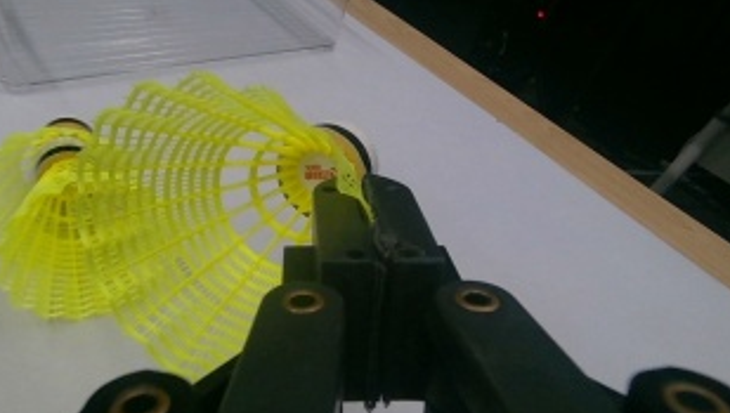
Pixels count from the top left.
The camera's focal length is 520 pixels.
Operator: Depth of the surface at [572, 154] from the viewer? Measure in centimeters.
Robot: 45.4 centimeters
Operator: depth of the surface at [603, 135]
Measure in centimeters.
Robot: 159.9 centimeters
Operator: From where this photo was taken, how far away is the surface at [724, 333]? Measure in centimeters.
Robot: 31.6 centimeters
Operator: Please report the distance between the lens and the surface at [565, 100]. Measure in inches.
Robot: 64.5 inches
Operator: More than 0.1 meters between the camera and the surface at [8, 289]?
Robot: yes
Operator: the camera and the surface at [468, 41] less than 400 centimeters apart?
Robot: yes
